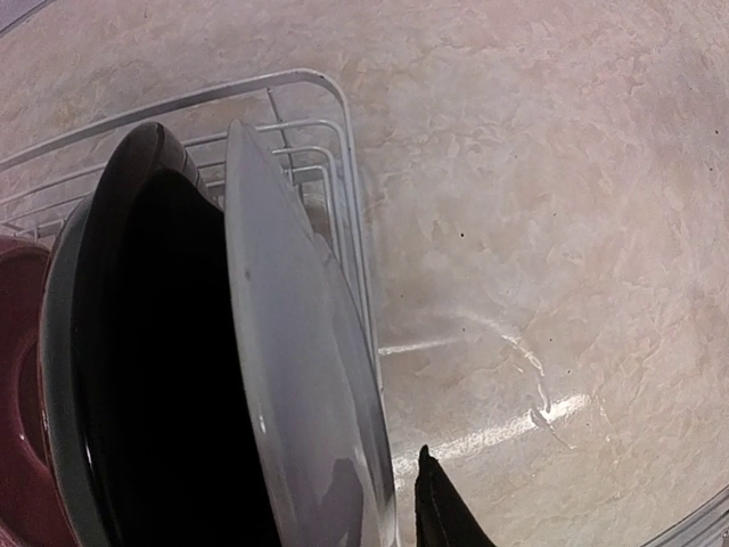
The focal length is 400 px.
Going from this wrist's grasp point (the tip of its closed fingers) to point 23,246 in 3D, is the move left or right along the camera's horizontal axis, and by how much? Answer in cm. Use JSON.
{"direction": "left", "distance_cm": 17.8}

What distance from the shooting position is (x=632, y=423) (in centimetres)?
27.3

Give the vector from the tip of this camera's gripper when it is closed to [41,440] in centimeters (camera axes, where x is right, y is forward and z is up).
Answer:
(-15.9, 4.5, -3.0)

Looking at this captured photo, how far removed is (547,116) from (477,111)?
0.058 meters

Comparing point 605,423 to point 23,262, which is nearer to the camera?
point 23,262

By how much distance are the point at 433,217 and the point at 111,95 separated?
0.279 meters

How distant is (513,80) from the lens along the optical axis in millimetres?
272

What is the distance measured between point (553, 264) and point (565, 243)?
0.064 feet

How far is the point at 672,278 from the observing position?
274 mm

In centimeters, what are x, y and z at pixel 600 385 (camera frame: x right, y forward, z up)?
(18.5, 27.2, -8.8)

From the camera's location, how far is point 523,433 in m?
0.271

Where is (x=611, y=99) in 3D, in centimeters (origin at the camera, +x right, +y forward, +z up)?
(20.7, 27.4, 14.7)

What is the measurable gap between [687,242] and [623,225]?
0.079 m

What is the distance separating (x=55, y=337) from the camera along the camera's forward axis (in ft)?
0.250

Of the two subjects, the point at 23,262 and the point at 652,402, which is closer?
the point at 23,262

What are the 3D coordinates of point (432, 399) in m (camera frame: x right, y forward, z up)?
(0.046, 0.269, -0.087)

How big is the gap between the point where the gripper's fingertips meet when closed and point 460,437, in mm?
199

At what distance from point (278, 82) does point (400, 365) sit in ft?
0.721

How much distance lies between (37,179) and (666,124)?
1.840 feet

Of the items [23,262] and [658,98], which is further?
[658,98]

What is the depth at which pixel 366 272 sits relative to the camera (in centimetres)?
26.8

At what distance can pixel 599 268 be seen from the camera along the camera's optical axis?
0.272 metres

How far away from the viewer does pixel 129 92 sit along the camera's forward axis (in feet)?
0.866

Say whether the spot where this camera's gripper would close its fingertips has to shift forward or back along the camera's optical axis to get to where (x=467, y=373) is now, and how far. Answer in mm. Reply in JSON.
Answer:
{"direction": "forward", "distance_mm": 175}

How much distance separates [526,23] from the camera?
272 millimetres
